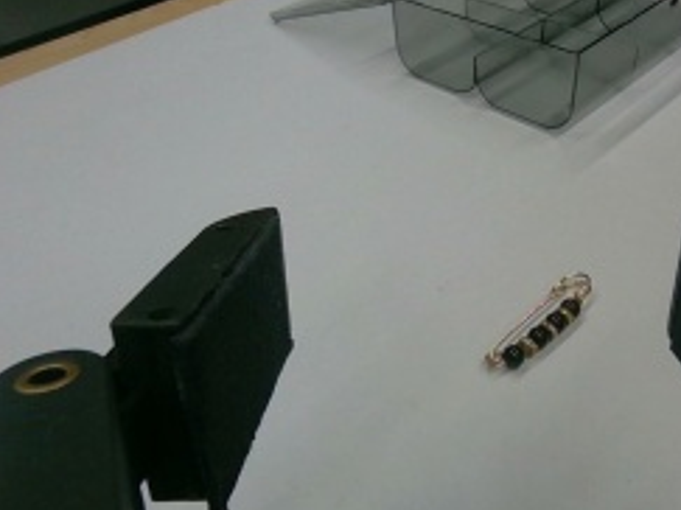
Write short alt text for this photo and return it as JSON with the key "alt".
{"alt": "Dark gripper jaws on either side of a small beaded safety pin on a white surface"}
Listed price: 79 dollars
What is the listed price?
79 dollars
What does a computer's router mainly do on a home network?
Passes data between devices and the internet
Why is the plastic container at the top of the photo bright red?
It isn't red; it's clear with a grey tint.
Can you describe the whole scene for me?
A pale, plain surface fills most of the view, with a small decorated metal pin lying on it toward the right. Black gripper parts come in from the left and right edges. A see-through plastic organizer stands at the top, and a tan edge crosses the upper left corner.
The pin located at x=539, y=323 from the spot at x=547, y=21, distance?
21.1 cm
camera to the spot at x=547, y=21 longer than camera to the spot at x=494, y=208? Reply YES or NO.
YES
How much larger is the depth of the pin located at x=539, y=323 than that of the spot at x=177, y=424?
13.0 cm
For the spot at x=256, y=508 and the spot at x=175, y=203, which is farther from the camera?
The spot at x=175, y=203
